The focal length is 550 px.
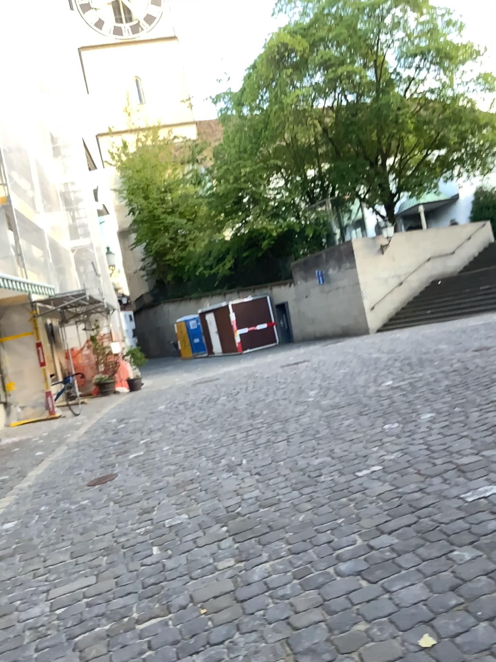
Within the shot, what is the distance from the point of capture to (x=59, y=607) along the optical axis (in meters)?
2.99

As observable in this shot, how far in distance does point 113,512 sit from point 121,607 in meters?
1.59

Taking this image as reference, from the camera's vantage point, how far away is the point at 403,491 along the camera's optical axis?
10.9 ft

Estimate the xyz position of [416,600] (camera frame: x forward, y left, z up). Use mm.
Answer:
(2227, -679, -1108)

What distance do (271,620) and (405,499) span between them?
122cm

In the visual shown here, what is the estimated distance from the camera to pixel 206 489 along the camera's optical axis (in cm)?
438

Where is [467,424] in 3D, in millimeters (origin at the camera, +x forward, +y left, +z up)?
(4262, -1697, -770)

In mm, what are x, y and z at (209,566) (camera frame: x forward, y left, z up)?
(3008, 204, -1314)

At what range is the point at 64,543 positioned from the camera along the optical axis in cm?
394

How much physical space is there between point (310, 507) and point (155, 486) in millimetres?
1781

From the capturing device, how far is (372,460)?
13.2 ft

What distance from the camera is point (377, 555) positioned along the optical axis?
265 cm

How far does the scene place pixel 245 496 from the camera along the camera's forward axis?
397 cm

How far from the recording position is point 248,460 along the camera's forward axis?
486 centimetres

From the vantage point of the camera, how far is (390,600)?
2271 mm
